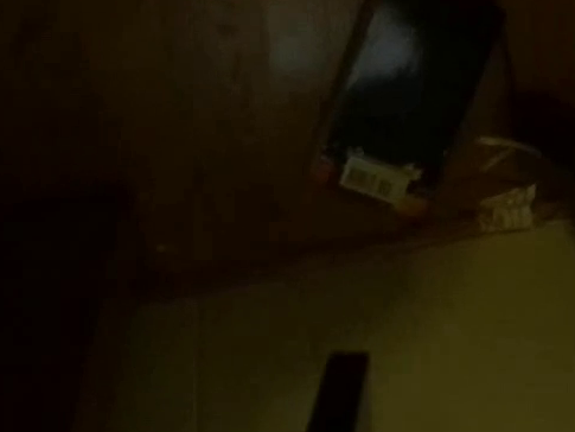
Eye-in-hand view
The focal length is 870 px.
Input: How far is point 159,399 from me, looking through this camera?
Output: 63.0 centimeters or so.
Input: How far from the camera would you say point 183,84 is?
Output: About 75.4 centimeters.
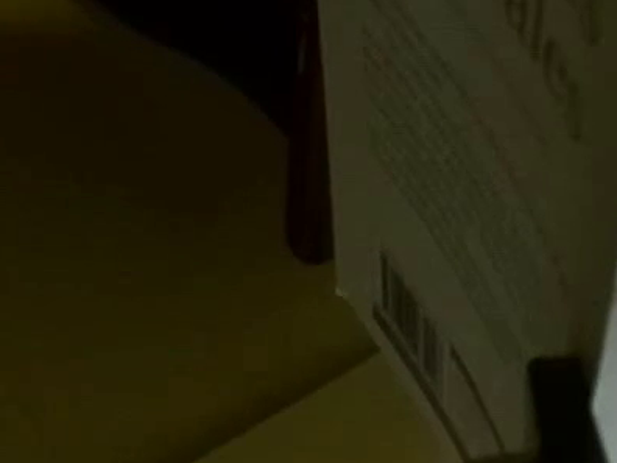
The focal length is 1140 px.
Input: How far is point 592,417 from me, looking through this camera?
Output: 14.3 centimeters or so.
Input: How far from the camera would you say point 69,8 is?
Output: About 68.0 centimeters.
